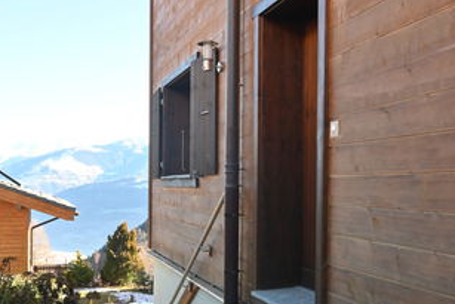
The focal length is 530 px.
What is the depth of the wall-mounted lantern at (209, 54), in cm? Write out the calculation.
Opposite edges: (207, 40), (209, 71)
Real span: about 28.7 cm
Apparent span = sqrt((209 - 207)^2 + (71 - 40)^2) = 31 px
Depth = focal length * real span / apparent span = 530 * 28.7 / 31 = 490.7 cm
